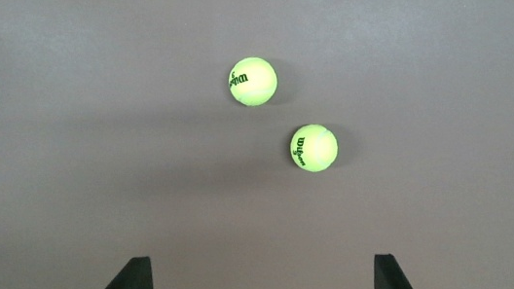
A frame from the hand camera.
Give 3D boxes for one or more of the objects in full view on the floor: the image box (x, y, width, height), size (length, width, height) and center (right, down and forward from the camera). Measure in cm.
1. yellow tennis ball: [290, 125, 48, 47]; [6.4, 6.2, 6.1]; [8.3, 0.2, 54.9] cm

